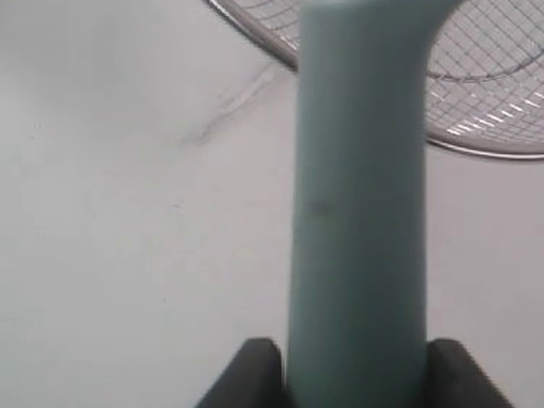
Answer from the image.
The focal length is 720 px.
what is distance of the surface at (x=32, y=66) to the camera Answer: 305mm.
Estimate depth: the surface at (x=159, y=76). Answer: The surface at (x=159, y=76) sits about 306mm away.
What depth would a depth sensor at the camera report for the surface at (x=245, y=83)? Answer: Roughly 306mm.
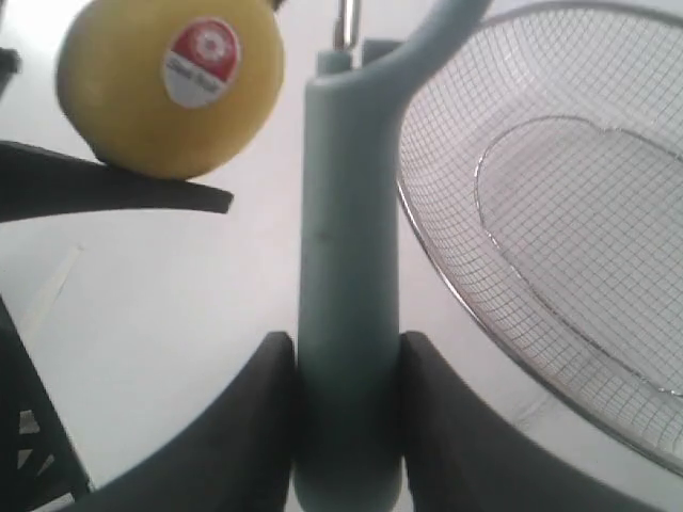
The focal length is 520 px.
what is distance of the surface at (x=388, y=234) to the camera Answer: 107mm.
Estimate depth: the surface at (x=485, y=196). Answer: The surface at (x=485, y=196) sits about 353mm away.
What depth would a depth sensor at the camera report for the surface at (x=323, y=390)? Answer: Roughly 103mm.
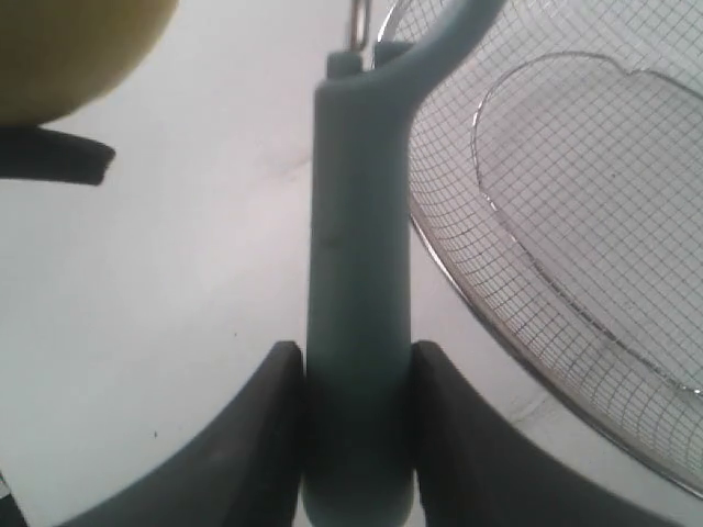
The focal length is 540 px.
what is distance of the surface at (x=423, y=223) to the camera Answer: 236mm.
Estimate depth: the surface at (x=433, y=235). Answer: The surface at (x=433, y=235) sits about 233mm away.
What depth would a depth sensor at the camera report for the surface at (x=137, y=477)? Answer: Roughly 291mm.
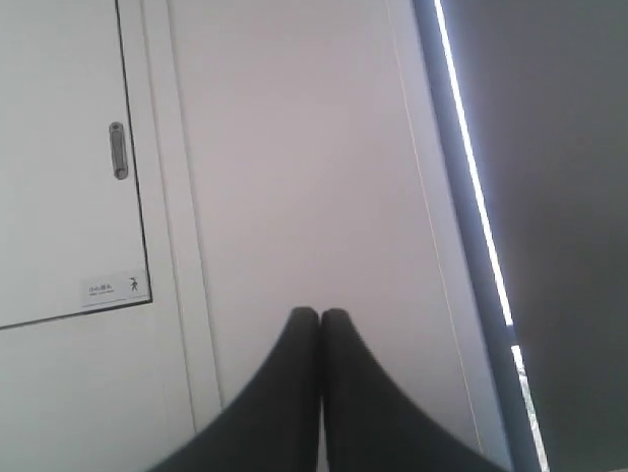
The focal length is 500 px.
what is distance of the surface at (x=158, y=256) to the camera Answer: 1127mm.
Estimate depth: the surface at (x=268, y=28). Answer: The surface at (x=268, y=28) sits about 1154mm away.
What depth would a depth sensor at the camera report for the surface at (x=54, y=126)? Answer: Roughly 1104mm.
